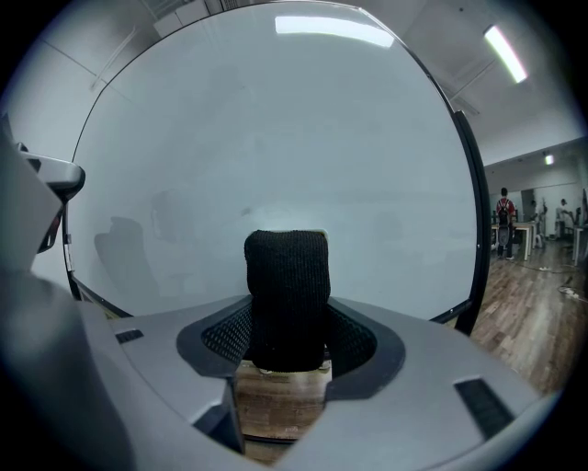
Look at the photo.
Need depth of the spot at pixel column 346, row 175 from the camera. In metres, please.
The spot at pixel column 346, row 175 has a depth from the camera of 0.126 m.
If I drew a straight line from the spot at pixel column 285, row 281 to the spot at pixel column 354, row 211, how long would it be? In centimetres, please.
distance from the spot at pixel column 285, row 281 to the spot at pixel column 354, row 211 is roughly 9.2 cm
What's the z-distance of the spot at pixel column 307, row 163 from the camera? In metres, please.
The estimated depth of the spot at pixel column 307, row 163 from the camera is 0.126 m.
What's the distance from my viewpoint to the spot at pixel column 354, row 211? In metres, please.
Seen from the camera, the spot at pixel column 354, row 211 lies at a depth of 0.125 m.
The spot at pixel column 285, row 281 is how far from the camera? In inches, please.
Looking through the camera, the spot at pixel column 285, row 281 is about 3.2 in away.
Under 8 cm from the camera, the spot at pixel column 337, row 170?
no
